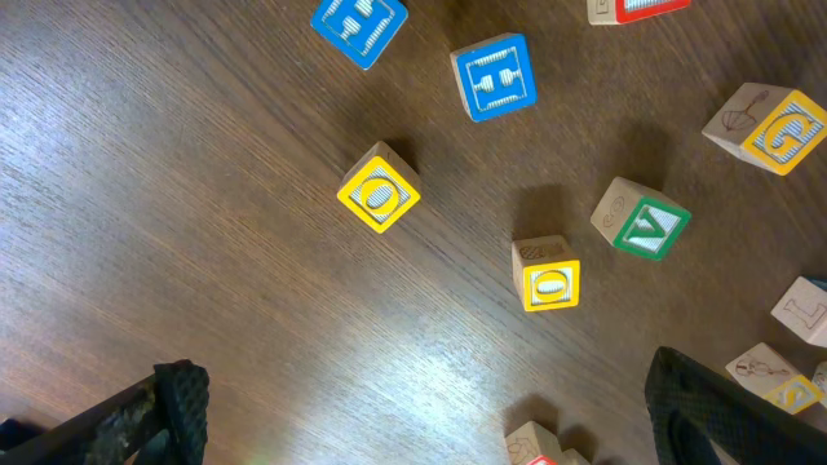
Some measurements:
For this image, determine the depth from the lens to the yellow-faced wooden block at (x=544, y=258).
about 22.8 cm
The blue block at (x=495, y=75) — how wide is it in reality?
about 3.1 cm
